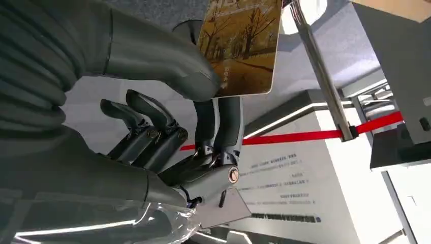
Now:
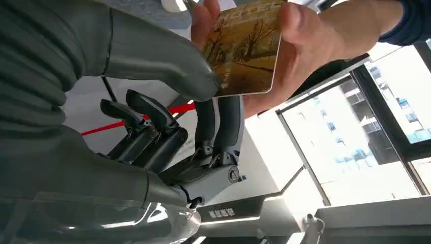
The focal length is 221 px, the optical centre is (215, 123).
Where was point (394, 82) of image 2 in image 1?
out of view
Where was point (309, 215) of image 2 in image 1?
out of view
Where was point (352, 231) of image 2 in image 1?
out of view
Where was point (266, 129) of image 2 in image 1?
[358, 172]
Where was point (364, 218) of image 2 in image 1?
out of view
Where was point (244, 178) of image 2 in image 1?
[319, 220]
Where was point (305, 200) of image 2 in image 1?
out of view
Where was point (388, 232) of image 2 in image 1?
out of view
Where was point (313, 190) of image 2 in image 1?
out of view
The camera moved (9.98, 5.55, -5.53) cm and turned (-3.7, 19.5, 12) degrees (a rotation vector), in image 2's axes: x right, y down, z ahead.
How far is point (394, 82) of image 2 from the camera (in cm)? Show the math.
Match in image 1: out of view, so can't triangulate
Depth by eye ≈ 284.6 cm
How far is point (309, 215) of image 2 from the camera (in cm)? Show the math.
Match in image 1: out of view, so can't triangulate
Depth by eye ≈ 323.5 cm
